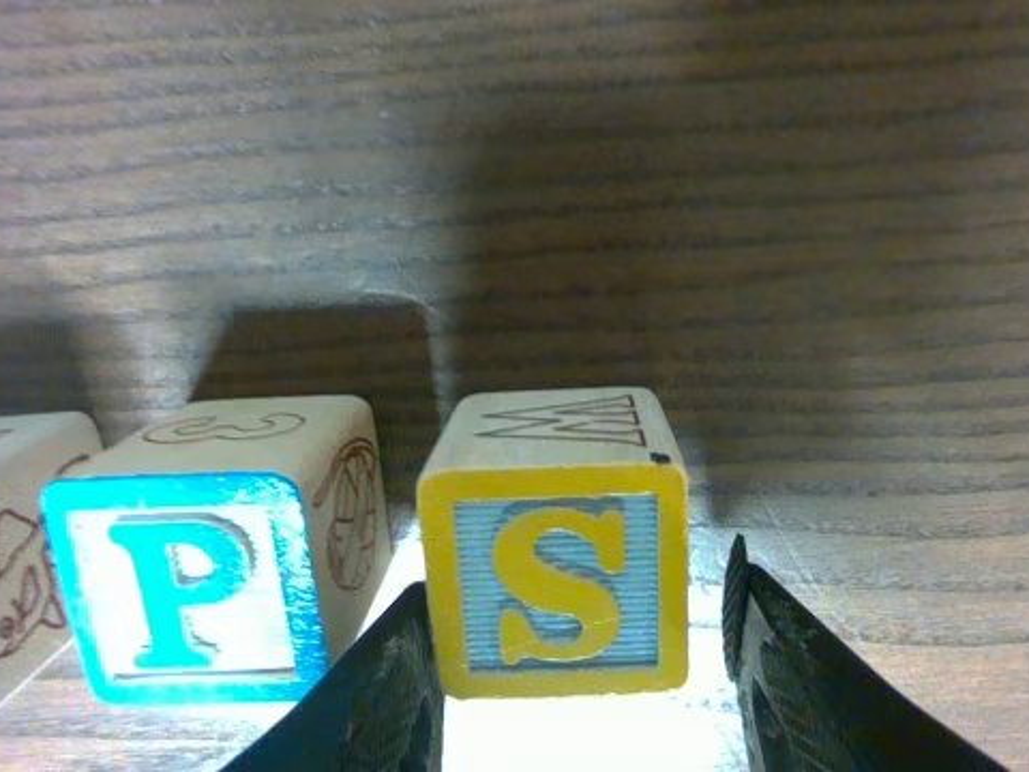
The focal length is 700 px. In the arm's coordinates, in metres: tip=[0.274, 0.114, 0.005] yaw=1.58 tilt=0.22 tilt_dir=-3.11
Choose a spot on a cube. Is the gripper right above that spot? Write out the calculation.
Cube: pixel (556, 472)
Where the gripper would land: (568, 638)
Offset right in the image ≈ -0.001 m
Offset up in the image ≈ 0.029 m
Image right, in the arm's axes = (cos(yaw), sin(yaw)) = (cos(1.58), sin(1.58)) = (-0.009, 1.000)
Image up, in the arm's axes = (-sin(yaw), cos(yaw)) = (-1.000, -0.009)
Move = offset right · image right + offset up · image up = -0.001 · (-0.009, 1.000) + 0.029 · (-1.000, -0.009) = (-0.029, -0.001) m
Goal = tip + move = (0.274, 0.114) + (-0.029, -0.001) = (0.245, 0.113) m
Distance to move = √((-0.029)² + (-0.001)²) = 0.029 m
Lined up (within 0.02 m)? 0.029 ≥ 0.02, so no
